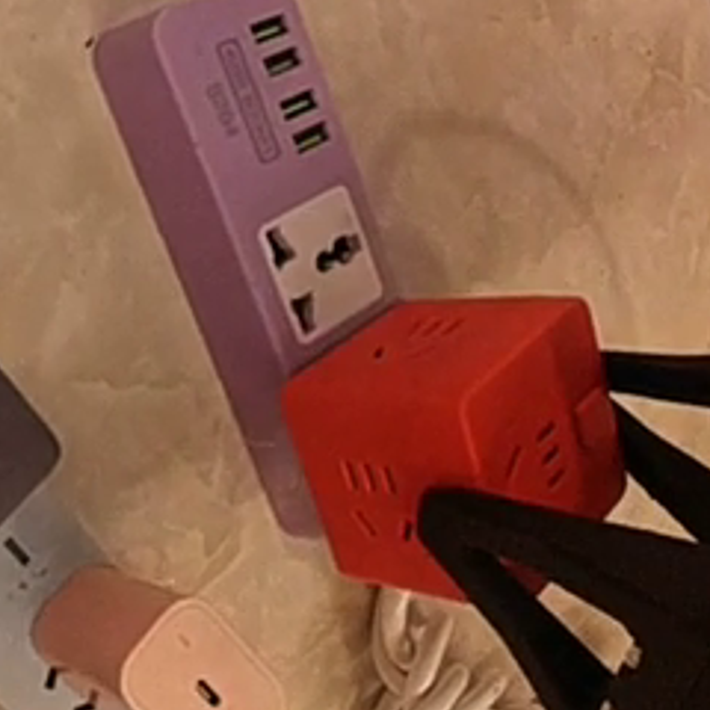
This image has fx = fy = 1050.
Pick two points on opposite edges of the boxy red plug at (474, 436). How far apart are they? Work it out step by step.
True size ≈ 7.9 cm
Endpoints: (310, 491), (605, 393)
Size in the image = √((605 − 310)² + (491 − 393)²) = 311 px
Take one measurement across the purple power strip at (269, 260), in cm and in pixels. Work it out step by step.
True size ≈ 5.5 cm
Endpoints: (188, 293), (372, 219)
Size in the image = √((372 − 188)² + (293 − 219)²) = 198 px
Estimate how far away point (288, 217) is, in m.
0.272
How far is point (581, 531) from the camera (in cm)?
20.0
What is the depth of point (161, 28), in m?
0.250
